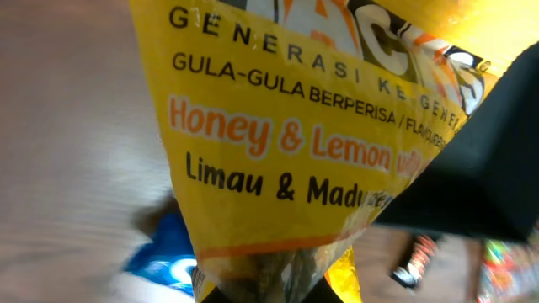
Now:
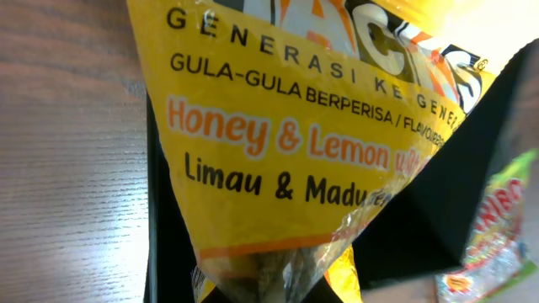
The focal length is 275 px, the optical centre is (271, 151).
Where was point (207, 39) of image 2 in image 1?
moved
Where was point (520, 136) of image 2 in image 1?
out of view
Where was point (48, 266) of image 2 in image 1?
hidden
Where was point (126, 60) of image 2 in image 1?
hidden
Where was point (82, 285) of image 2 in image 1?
hidden
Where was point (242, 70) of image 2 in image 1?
moved
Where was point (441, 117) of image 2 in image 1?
moved
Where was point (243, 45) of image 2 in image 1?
moved
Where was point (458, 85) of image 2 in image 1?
moved
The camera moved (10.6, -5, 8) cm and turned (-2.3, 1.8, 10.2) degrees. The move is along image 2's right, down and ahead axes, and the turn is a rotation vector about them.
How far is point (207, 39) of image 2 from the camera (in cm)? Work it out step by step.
Match in image 1: it moved, so can't triangulate
Depth by eye ≈ 7.0 cm
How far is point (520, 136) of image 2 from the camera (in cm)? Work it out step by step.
Match in image 1: out of view, so can't triangulate
Depth by eye ≈ 29.3 cm
